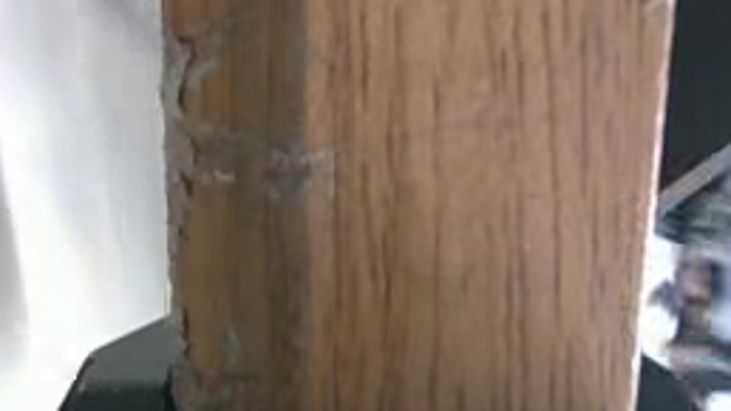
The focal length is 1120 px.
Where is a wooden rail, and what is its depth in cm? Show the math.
Location: (420, 231)
Opposite edges: (174, 270), (638, 270)
Apparent span = 638 − 174 = 464 px
True span ≈ 2.6 cm
Distance from the camera = focal length × true span ÷ apparent span = 1120 × 2.6 ÷ 464 = 6.3 cm
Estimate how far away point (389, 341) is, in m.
0.061
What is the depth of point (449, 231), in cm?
6.0
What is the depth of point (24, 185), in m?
0.205
